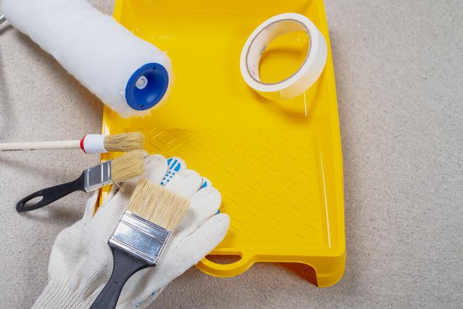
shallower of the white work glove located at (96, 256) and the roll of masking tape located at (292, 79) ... The white work glove
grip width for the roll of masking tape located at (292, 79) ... 4.3 inches
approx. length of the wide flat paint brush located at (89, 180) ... 5.7 inches
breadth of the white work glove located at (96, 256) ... 5.0 inches
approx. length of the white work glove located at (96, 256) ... 9.1 inches
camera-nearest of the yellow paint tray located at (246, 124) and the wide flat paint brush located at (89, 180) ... The wide flat paint brush
